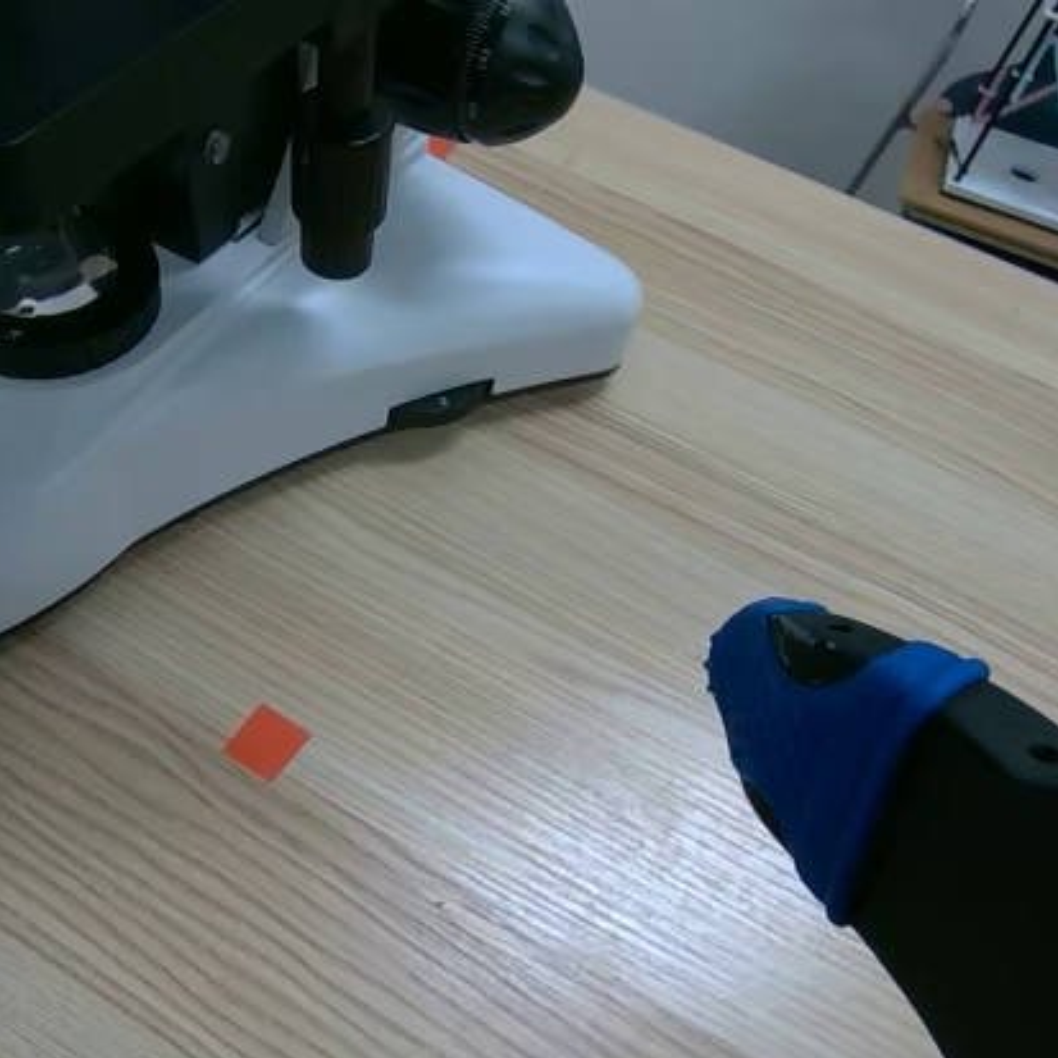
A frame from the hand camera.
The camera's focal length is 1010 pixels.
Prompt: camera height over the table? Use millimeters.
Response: 285 millimetres

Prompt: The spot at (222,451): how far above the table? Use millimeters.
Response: 36 millimetres

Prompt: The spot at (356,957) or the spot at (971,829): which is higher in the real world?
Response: the spot at (971,829)

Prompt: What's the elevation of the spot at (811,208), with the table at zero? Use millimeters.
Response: 0 millimetres

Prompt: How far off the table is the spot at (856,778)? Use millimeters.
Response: 201 millimetres

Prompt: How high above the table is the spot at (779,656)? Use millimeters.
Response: 199 millimetres

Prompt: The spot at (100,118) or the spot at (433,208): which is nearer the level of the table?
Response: the spot at (433,208)

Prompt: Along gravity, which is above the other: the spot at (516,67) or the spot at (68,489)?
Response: the spot at (516,67)

